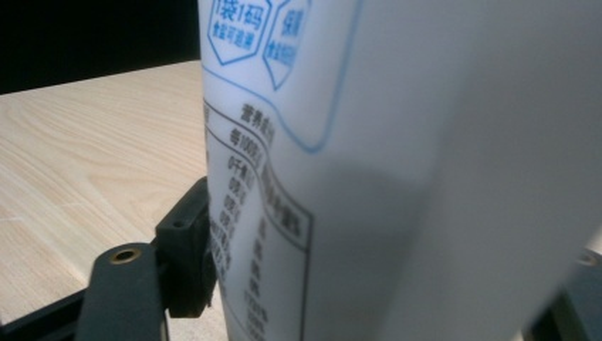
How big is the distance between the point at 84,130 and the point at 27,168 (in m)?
0.075

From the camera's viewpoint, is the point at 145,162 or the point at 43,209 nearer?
the point at 43,209

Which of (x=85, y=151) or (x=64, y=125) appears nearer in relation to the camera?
(x=85, y=151)

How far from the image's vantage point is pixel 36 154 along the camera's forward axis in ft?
0.898

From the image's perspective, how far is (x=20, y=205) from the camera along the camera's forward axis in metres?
0.214

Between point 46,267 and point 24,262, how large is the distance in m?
0.015

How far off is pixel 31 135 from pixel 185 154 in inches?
6.61

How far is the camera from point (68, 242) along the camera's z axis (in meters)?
0.183

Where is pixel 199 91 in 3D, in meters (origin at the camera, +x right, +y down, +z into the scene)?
(-0.140, -0.109, 0.429)

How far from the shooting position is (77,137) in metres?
0.304

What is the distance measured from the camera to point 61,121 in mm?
335

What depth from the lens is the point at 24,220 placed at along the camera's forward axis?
0.653 feet

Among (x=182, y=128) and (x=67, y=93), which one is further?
(x=67, y=93)

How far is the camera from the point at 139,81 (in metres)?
0.467

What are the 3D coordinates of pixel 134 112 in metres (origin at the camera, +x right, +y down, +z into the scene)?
(-0.195, -0.067, 0.360)

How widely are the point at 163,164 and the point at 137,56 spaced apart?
617 mm

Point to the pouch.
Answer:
(426, 171)

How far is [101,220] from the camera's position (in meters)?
0.199
